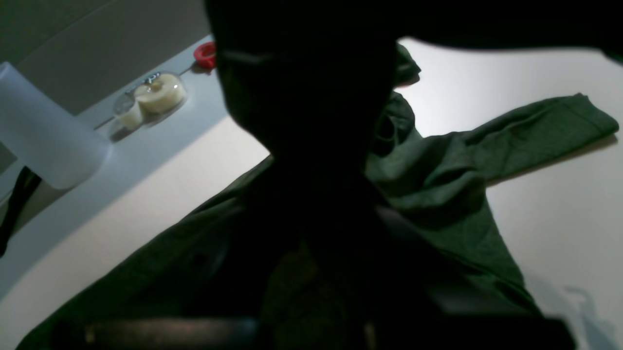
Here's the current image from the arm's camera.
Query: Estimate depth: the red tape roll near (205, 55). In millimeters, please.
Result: 390 mm
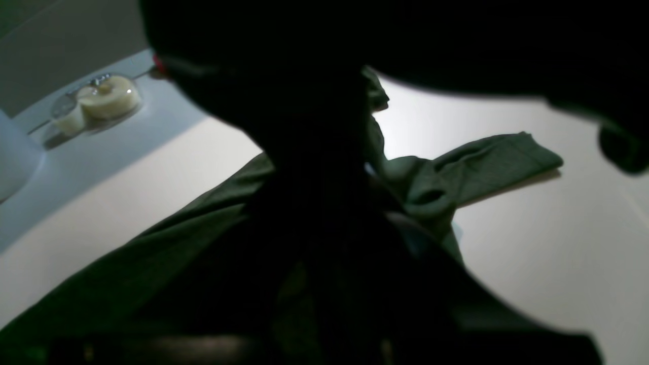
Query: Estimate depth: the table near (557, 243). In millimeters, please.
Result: 215 mm
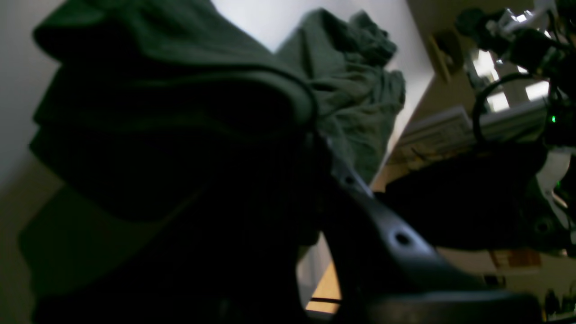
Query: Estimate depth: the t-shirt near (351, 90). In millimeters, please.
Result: 328 mm
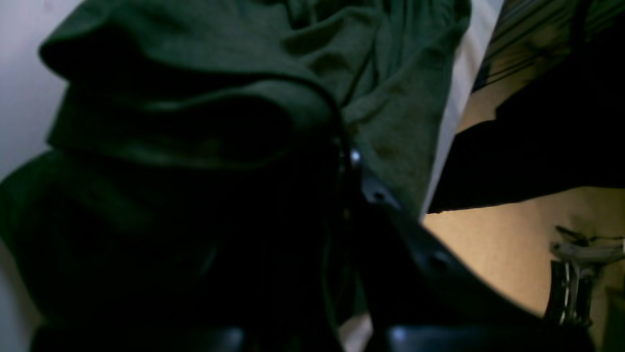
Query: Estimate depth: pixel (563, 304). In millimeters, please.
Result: 1267 mm
